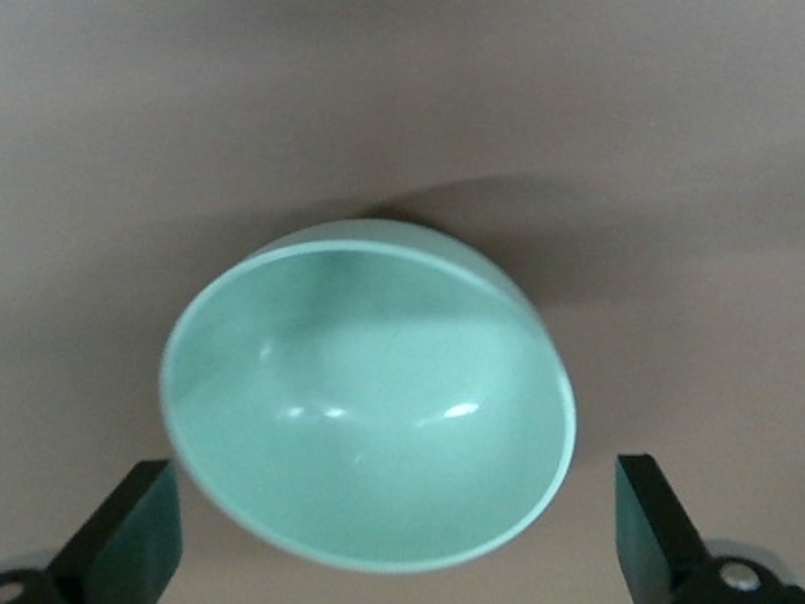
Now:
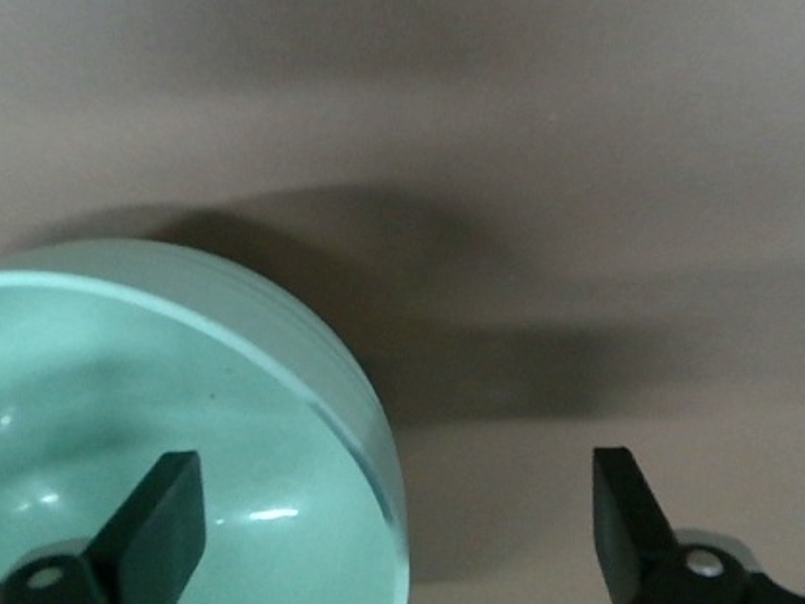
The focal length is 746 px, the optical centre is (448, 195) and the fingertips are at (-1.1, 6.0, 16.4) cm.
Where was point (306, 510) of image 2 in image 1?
[482, 404]
